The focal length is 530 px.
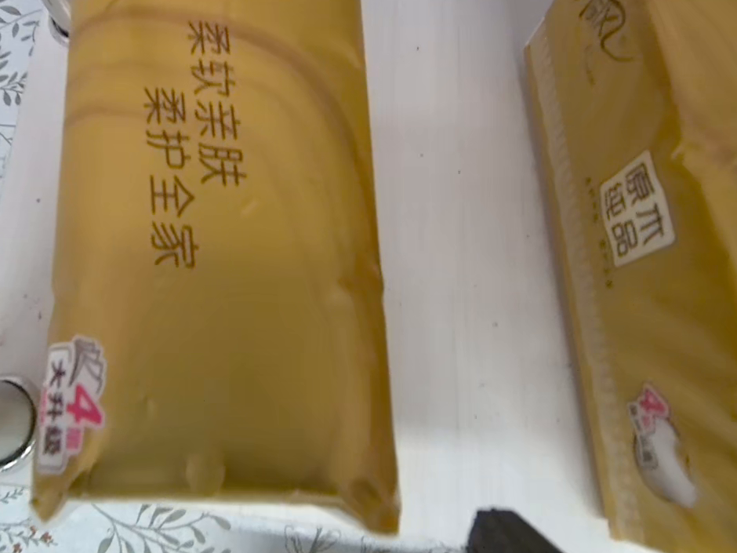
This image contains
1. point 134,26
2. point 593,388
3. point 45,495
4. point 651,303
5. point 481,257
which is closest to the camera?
point 45,495

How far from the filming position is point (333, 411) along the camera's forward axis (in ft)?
0.350

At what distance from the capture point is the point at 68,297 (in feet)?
0.330

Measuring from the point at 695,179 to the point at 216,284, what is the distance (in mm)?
109

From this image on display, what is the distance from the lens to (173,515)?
0.724 feet

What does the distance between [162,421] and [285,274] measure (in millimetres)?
37

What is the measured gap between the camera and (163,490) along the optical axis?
9.6cm

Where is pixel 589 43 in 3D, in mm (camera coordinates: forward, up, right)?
(169, 64, 61)

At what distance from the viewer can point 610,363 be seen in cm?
16.8

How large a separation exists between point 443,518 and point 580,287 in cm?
7.8

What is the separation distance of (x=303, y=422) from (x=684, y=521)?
0.310ft

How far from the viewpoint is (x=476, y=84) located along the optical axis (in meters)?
0.212

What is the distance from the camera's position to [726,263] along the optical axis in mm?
132

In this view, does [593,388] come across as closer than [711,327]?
No

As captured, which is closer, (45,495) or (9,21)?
(45,495)

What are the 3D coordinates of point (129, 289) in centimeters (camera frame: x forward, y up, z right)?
(10.1, -0.3, -4.9)

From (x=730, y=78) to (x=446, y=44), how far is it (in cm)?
10.2

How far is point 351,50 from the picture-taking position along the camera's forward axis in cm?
13.1

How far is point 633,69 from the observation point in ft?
0.499

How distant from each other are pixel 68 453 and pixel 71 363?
1.6cm

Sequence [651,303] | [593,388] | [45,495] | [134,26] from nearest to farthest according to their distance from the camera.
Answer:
[45,495] → [134,26] → [651,303] → [593,388]

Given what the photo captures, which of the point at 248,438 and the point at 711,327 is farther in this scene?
the point at 711,327

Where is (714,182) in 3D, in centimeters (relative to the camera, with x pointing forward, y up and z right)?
(13.5, 2.0, 7.2)
